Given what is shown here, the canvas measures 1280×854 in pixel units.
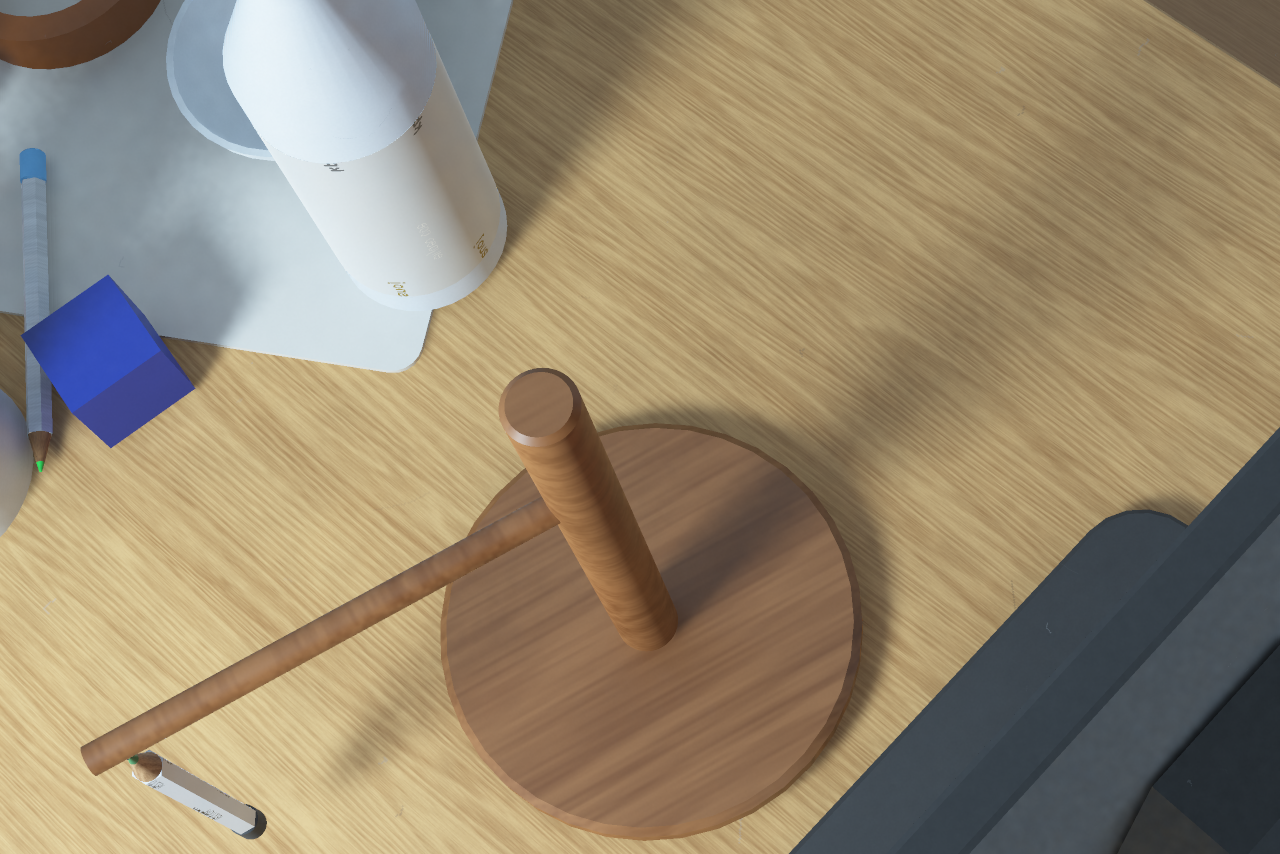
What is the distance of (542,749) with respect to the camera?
0.776m

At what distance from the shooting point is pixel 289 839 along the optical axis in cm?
79.2

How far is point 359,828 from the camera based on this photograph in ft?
2.590

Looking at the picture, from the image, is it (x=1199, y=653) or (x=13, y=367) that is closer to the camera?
(x=1199, y=653)

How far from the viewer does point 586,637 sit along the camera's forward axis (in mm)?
788

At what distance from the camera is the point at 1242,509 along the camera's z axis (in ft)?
0.960

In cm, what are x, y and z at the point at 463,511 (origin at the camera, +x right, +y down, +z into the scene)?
(-6.9, 3.3, 82.7)

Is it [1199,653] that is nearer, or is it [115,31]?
[1199,653]

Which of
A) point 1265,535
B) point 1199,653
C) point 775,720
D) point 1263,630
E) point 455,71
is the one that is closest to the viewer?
point 1265,535

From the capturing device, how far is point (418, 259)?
812mm

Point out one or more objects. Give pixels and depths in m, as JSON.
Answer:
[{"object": "block", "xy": [107, 362], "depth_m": 0.820}]

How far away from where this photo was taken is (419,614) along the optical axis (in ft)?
2.673

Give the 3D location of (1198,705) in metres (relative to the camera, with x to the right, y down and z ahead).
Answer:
(0.115, 0.057, 0.439)

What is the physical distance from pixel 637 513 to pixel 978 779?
0.520 metres

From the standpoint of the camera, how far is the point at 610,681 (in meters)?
0.782

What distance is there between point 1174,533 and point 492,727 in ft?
0.851

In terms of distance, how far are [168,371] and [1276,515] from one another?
0.607 m

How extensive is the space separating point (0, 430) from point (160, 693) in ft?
0.395
